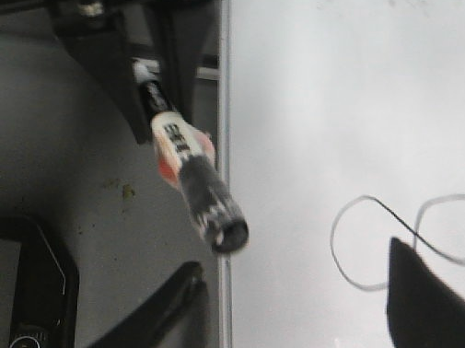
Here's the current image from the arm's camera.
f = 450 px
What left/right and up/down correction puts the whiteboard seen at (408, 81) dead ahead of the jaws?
Right: 9.6 cm, up: 0.3 cm.
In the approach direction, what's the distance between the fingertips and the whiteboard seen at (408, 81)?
30.0 cm.
